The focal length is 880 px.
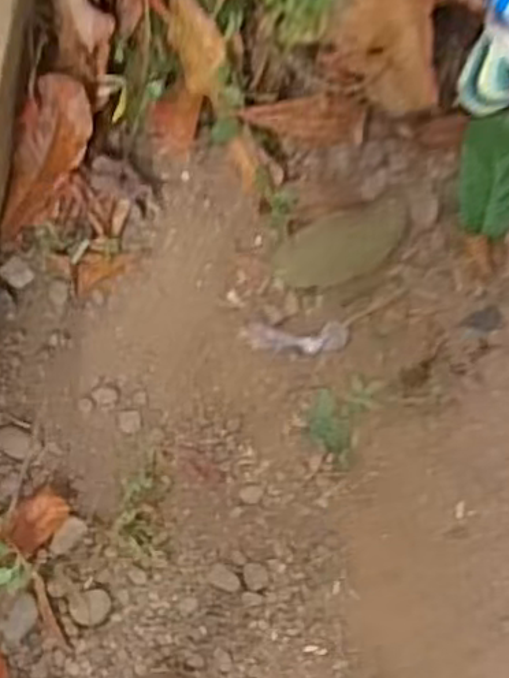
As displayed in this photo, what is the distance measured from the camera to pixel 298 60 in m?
1.41

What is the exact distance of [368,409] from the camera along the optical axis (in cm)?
130.4

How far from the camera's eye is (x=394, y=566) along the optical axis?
4.072ft

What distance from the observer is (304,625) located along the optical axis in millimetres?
1186

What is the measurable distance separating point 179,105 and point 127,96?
0.08 m

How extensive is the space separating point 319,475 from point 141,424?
0.26m

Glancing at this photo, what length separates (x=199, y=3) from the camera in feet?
4.58

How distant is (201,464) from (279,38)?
628 millimetres

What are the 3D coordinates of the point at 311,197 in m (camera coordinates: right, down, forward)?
(0.076, -0.195, 1.378)

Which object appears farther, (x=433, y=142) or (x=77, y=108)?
(x=433, y=142)

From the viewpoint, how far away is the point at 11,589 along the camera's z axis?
1.12 m

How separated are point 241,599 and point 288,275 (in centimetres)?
47.6

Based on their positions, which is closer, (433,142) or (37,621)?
(37,621)

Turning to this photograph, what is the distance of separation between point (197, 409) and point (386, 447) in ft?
0.90

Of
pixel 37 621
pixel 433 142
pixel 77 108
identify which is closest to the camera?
pixel 37 621

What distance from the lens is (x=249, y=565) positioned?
119.6 cm

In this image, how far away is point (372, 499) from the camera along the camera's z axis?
1259mm

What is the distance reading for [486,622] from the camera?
1.23m

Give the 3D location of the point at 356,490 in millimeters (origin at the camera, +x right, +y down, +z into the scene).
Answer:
(143, 216, 1259)

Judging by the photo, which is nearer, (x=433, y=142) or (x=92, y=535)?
(x=92, y=535)

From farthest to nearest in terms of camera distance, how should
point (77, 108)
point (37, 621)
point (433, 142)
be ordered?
1. point (433, 142)
2. point (77, 108)
3. point (37, 621)

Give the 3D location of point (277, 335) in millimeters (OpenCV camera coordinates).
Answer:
(30, 1, 1322)

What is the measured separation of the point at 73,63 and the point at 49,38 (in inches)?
1.73
